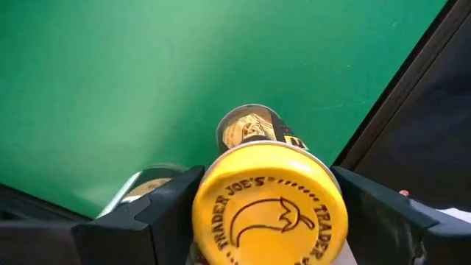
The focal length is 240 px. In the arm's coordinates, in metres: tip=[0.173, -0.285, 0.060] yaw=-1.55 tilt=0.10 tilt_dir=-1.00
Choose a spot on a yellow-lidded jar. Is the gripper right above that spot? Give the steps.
Yellow-lidded jar: at (268, 177)
Going straight down, the gripper lands at: (259, 176)
Error right in the image ≈ -0.004 m
Error up in the image ≈ 0.019 m
Image right, in the arm's axes = (cos(yaw), sin(yaw)) = (cos(-1.55), sin(-1.55)) = (0.021, -1.000)
Image up, in the arm's axes = (-sin(yaw), cos(yaw)) = (1.000, 0.021)
Move = error right × image right + error up × image up = -0.004 × (0.021, -1.000) + 0.019 × (1.000, 0.021) = (0.019, 0.004) m
Goal = tip + move = (0.173, -0.285) + (0.019, 0.004) = (0.192, -0.281) m
Length of the move = √(0.019² + 0.004²) = 0.019 m
Lined up (within 0.02 m)? 0.019 < 0.02, so yes
